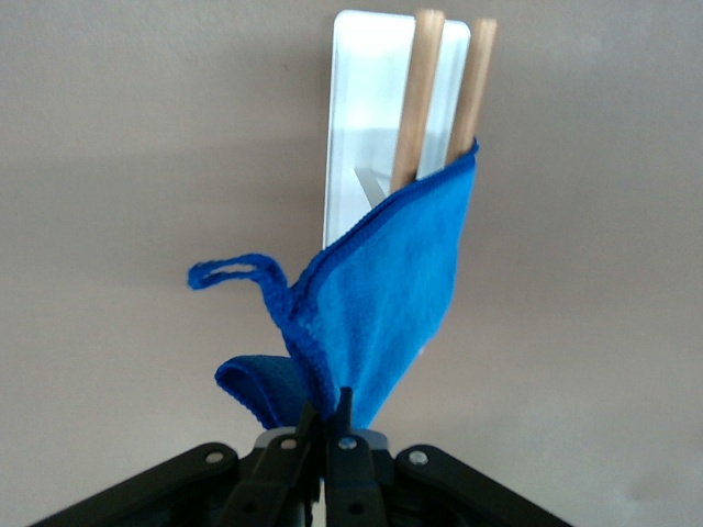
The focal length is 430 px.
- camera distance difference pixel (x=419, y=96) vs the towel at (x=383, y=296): 4.3 centimetres
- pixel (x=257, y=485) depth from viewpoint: 9.4 centimetres
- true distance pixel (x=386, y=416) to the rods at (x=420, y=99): 40.4 centimetres
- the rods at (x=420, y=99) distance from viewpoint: 22.5 centimetres
